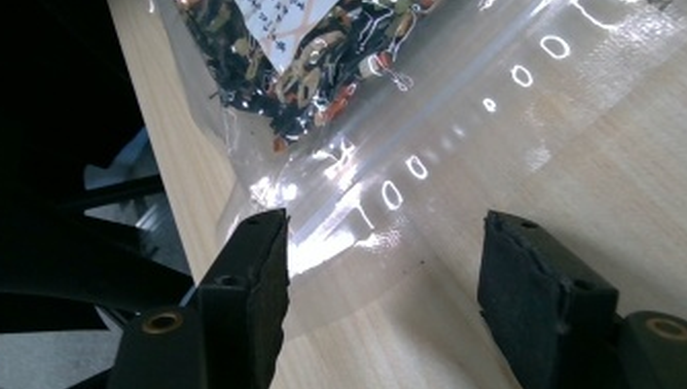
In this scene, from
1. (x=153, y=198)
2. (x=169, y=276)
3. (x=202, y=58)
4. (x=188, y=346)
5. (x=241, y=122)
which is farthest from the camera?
(x=153, y=198)

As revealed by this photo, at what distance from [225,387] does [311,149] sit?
0.268ft

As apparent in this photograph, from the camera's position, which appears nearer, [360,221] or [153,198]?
[360,221]

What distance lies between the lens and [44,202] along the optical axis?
0.330 m

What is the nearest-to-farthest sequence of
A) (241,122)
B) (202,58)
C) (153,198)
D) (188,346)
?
1. (188,346)
2. (241,122)
3. (202,58)
4. (153,198)

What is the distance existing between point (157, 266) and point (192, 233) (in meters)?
0.283

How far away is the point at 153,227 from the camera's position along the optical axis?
1.283 metres

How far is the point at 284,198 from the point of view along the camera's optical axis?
145 millimetres

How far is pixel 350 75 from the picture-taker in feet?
0.435

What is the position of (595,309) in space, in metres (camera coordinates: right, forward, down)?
(0.036, 0.064, 0.017)

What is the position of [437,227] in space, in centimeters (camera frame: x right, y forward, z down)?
(2.5, 12.0, 0.9)

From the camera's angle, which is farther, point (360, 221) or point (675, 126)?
point (360, 221)

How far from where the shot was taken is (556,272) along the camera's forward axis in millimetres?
68

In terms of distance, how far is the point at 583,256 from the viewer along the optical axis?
98 mm

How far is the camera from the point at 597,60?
0.107 meters

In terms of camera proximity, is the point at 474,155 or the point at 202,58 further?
the point at 202,58

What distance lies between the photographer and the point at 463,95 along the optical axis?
4.70 inches

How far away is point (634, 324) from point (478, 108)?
7.1 cm

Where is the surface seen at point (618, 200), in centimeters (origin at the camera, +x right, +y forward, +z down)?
(6.0, 9.7, 0.1)

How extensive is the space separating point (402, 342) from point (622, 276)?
54 mm

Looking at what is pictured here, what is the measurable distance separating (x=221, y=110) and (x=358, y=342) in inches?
3.89

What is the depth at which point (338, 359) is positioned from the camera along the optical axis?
0.418ft

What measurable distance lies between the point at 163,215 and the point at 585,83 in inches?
51.04
